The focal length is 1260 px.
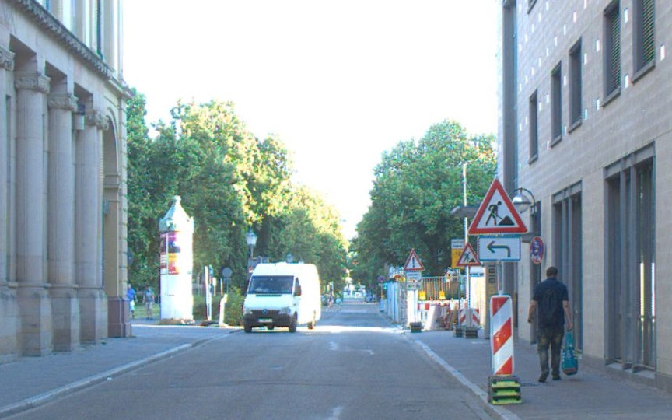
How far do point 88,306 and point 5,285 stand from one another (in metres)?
8.26

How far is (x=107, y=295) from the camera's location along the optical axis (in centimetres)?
3766

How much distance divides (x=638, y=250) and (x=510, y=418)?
5.79 metres

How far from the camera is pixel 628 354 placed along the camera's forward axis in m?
20.1

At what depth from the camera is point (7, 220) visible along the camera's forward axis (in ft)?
82.5

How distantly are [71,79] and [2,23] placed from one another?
6.03 meters

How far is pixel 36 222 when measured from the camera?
2769 centimetres

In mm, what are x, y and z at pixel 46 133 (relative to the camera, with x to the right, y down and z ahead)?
(-6912, -1727, 30402)

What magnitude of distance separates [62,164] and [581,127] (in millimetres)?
12968

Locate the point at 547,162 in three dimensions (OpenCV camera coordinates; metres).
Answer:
(4.84, -1.02, 28.56)

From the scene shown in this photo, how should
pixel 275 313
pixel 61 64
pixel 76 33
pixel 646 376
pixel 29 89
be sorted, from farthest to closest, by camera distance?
pixel 275 313 → pixel 76 33 → pixel 61 64 → pixel 29 89 → pixel 646 376

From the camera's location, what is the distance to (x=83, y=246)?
109 feet

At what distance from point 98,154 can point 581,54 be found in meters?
14.8

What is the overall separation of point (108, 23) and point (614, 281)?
2046 cm

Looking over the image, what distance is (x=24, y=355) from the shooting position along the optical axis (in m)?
27.3

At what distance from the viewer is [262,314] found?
45.6 metres

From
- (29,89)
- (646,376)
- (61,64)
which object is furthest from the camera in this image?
(61,64)

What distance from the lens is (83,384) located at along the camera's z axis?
21.0 m

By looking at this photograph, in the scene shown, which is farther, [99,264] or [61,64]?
[99,264]

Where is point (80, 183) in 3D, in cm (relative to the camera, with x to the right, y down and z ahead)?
(-672, -66, 3338)

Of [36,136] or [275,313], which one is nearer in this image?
[36,136]

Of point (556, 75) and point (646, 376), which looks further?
point (556, 75)

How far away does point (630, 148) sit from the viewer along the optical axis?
19.8 meters
